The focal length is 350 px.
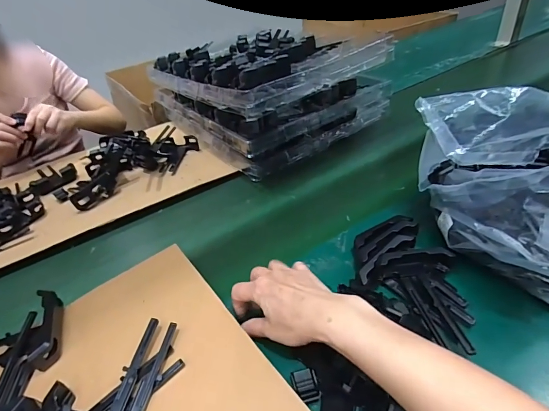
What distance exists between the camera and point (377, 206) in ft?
1.860

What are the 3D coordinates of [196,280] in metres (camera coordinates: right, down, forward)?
(-0.096, 0.092, 0.423)

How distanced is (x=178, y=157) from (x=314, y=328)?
0.556 metres

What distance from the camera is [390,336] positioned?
0.283m

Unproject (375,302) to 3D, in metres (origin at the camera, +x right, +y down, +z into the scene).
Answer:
(0.109, 0.105, 0.389)

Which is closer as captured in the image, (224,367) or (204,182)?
(224,367)

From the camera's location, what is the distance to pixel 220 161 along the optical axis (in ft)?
2.384

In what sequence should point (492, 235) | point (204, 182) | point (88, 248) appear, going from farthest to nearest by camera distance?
1. point (204, 182)
2. point (88, 248)
3. point (492, 235)

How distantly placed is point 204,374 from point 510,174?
358mm

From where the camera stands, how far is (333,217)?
0.567 m

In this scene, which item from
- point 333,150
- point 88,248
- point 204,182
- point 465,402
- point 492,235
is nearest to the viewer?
point 465,402

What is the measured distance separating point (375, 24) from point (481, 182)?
1.813 metres

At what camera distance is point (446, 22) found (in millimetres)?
1457

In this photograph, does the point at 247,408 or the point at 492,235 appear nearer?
the point at 247,408

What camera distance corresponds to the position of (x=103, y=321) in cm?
39.4

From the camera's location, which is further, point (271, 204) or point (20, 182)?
point (20, 182)

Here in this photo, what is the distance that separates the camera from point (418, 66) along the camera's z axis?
1.046 m

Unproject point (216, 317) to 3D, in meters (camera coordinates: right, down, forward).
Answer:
(-0.065, 0.124, 0.382)

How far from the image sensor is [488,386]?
23.6 centimetres

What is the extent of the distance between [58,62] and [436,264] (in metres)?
1.025

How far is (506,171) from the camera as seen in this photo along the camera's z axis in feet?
1.193

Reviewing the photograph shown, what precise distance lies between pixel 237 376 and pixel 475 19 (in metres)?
1.632

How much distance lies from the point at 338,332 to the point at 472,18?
62.70 inches
